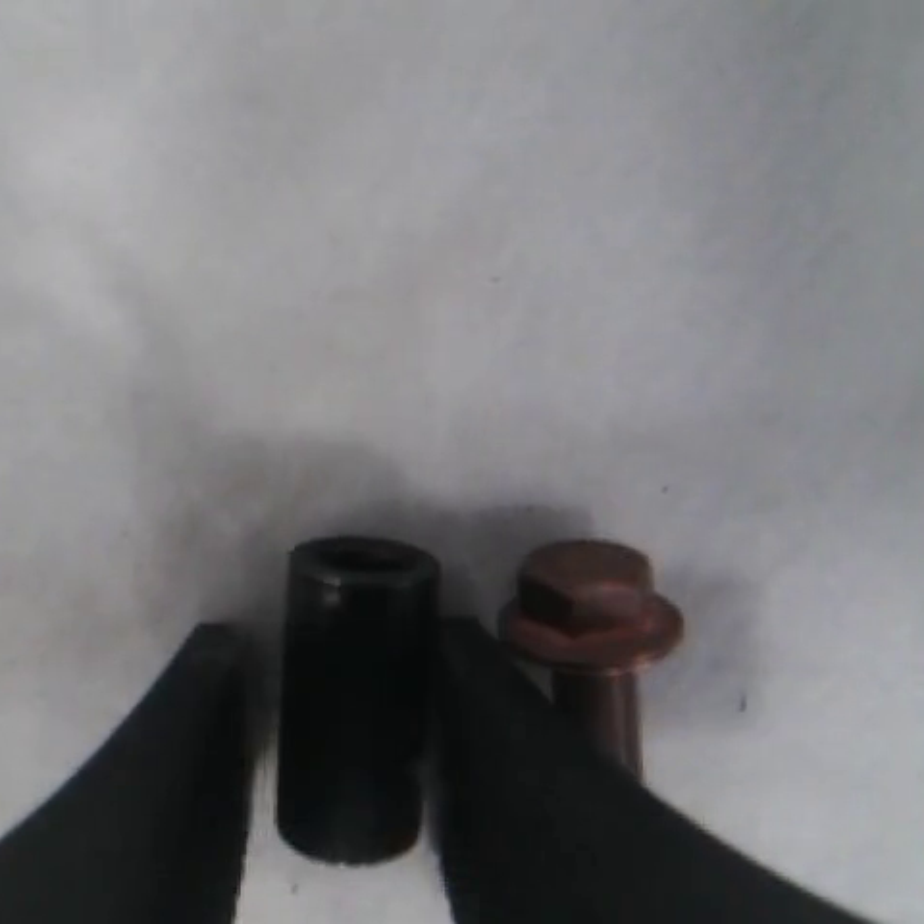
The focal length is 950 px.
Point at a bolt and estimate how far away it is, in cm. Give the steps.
Position in the image: (588, 616)
Opposite edges: (501, 624), (643, 665)
Apparent span = sqrt((643 - 501)^2 + (665 - 624)^2) = 148 px
Physical span ≈ 1.6 cm
Distance = focal length * physical span / apparent span = 950 * 1.6 / 148 = 10.3 cm
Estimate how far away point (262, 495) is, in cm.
11.7
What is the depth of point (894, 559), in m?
0.12
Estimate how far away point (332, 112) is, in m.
0.11
